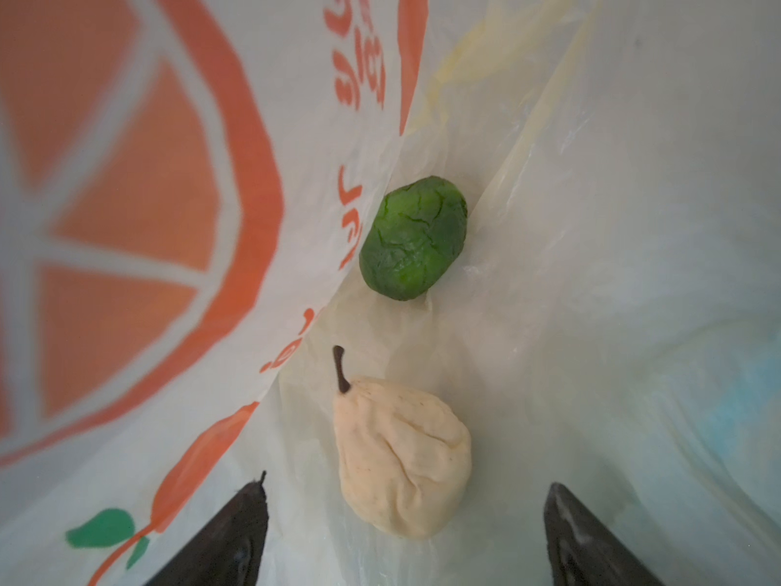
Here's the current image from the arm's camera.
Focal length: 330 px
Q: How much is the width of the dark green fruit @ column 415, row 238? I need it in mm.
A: 58 millimetres wide.
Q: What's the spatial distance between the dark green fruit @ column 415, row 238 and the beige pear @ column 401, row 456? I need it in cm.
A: The distance is about 11.7 centimetres.
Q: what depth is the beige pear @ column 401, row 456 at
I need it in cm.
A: Close to 18.0 centimetres.
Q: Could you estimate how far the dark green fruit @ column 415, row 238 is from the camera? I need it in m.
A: Looks like 0.202 metres.
